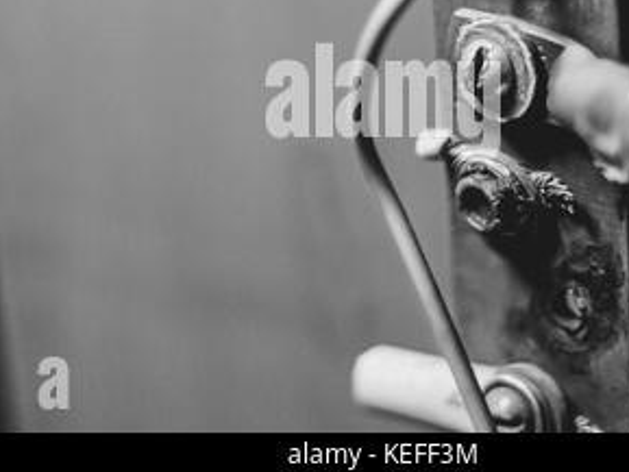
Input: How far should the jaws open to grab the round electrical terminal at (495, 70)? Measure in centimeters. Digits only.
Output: 1.4
